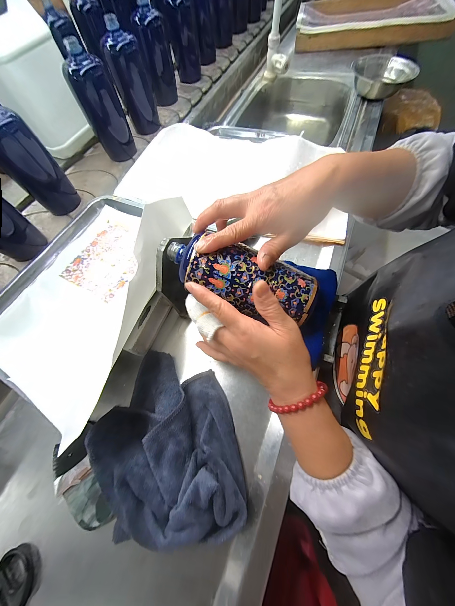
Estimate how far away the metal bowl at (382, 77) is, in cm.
57.4
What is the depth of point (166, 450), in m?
0.241
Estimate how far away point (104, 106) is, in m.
0.438
